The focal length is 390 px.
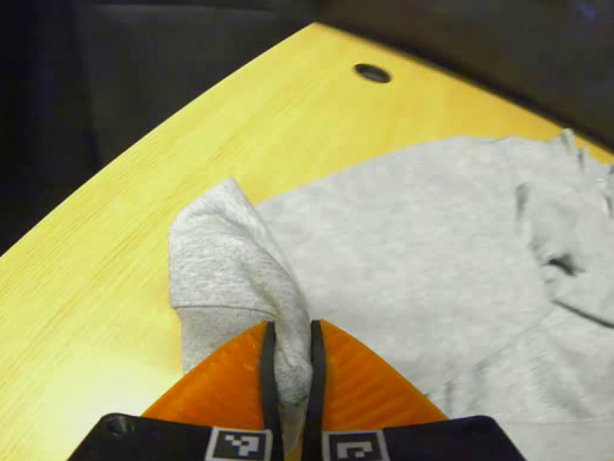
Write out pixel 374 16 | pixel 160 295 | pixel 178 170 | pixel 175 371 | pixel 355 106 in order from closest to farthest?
pixel 175 371
pixel 160 295
pixel 178 170
pixel 355 106
pixel 374 16

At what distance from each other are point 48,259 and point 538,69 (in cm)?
61.5

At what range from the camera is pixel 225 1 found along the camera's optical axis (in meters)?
0.44

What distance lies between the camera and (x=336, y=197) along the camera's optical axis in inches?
10.68

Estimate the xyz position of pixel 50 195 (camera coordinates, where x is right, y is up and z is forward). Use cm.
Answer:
(-44.2, 5.1, 54.7)

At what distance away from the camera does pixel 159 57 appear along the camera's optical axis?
1.601 feet

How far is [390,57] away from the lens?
48.1 cm

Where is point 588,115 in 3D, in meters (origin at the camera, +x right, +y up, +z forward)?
(0.440, 0.179, 0.445)

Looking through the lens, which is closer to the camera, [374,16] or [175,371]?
[175,371]

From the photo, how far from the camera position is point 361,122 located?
13.93 inches

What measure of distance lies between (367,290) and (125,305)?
0.14m

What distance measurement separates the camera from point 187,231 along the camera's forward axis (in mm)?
191

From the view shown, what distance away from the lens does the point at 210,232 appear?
0.620 feet

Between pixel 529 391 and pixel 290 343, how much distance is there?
175mm

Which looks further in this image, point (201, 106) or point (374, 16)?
point (374, 16)

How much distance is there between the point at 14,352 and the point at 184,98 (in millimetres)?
508

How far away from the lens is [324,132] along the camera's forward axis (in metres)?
0.33

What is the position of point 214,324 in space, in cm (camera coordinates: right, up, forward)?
(-4.0, -4.8, 15.9)

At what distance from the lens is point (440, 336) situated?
21.6 centimetres

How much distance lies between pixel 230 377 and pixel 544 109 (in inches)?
23.22

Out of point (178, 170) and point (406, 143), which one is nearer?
point (178, 170)

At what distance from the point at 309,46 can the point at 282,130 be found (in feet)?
0.71

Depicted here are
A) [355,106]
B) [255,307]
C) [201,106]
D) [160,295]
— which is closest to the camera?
[255,307]
